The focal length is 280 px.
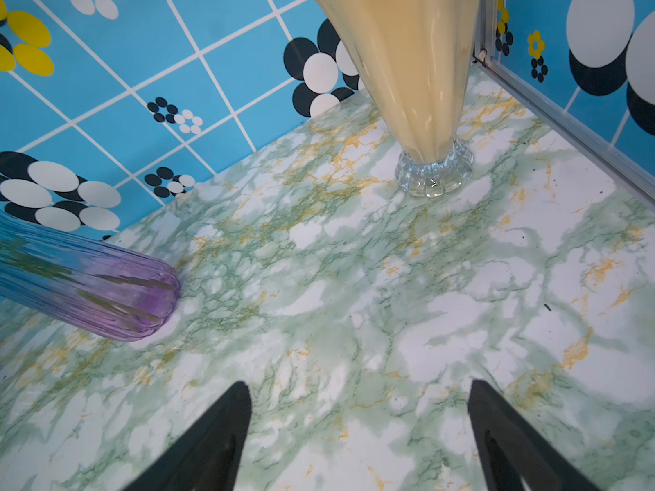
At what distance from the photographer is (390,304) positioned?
273 mm

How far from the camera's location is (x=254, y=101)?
18.11 inches

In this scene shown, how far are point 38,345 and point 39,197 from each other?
8.86 inches

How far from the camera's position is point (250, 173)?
1.585 feet

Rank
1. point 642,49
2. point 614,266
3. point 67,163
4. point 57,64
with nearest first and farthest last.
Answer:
1. point 614,266
2. point 642,49
3. point 57,64
4. point 67,163

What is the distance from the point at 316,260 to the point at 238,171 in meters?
0.260

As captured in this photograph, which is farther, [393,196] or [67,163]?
[67,163]

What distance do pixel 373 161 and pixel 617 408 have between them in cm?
32.7

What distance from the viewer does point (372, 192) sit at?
35.1 centimetres

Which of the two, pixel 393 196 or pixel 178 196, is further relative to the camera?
pixel 178 196

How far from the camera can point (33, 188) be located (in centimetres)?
49.4

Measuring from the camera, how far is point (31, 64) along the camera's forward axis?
1.233ft

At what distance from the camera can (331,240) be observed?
1.120 ft

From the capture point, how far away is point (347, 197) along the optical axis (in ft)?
1.197

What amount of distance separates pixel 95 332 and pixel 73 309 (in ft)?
0.149

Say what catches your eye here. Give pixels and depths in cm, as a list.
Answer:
- yellow vase (415, 85): 20.8 cm

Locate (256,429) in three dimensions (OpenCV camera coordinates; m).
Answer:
(-0.067, 0.163, 0.272)

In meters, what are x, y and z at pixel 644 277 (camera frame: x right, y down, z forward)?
(0.253, 0.024, 0.196)
